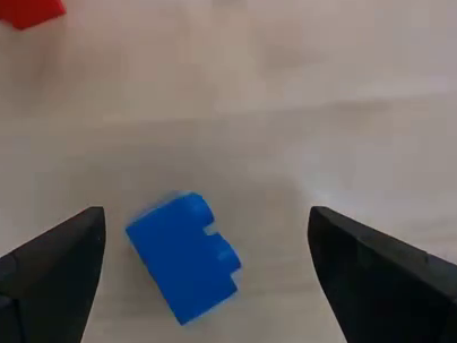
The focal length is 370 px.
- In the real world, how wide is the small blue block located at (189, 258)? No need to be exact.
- 25 mm
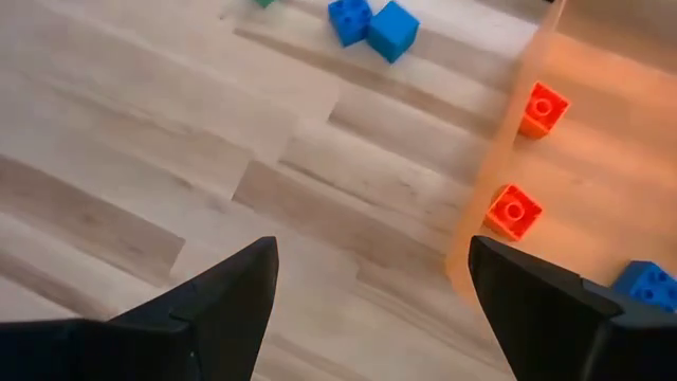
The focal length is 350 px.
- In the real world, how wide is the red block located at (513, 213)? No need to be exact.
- 32 mm
